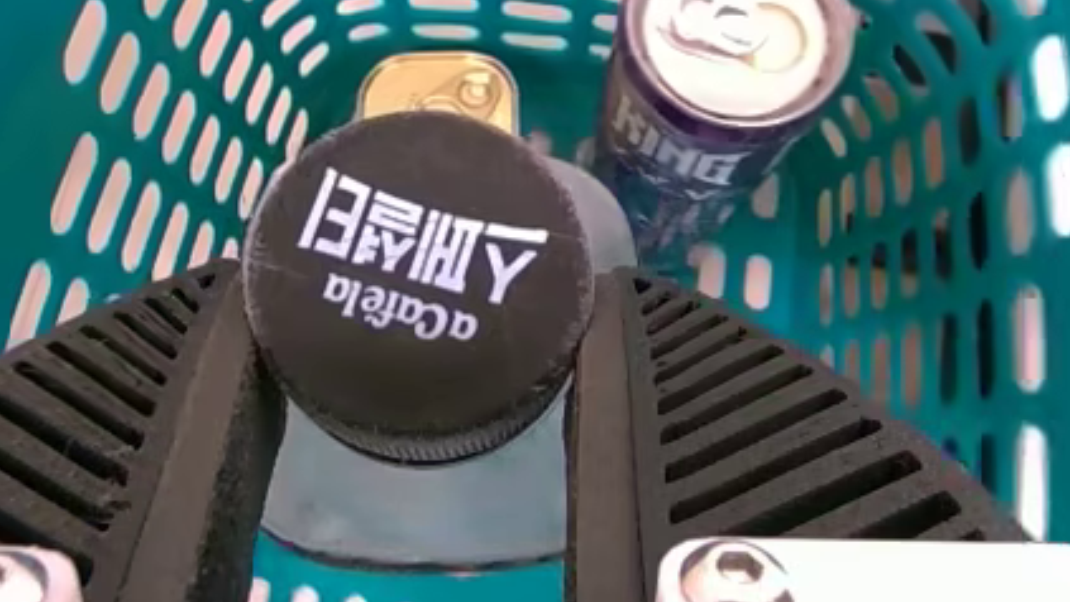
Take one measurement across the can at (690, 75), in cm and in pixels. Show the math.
True size ≈ 5.3 cm
Edge pixels: (619, 14), (782, 154)
Size in pixels = sqrt((782 - 619)^2 + (154 - 14)^2) = 215 px
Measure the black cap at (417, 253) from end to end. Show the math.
True size ≈ 4.0 cm
Edge pixels: (417, 112), (417, 461)
Size in pixels = 461 - 112 = 349 px
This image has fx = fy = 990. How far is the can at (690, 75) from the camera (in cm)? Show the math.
Depth = focal length * true size / size in pixels = 990 * 5.3 / 215 = 24.4 cm
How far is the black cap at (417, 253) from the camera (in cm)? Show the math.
Depth = focal length * true size / size in pixels = 990 * 4.0 / 349 = 11.3 cm
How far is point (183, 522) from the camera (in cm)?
8.2
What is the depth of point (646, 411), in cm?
9.6
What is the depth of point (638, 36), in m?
0.240
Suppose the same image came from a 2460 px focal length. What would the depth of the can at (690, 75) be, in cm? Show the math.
Depth = focal length * true size / size in pixels = 2460 * 5.3 / 215 = 60.6 cm
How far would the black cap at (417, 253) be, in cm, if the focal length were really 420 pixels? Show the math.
Depth = focal length * true size / size in pixels = 420 * 4.0 / 349 = 4.8 cm
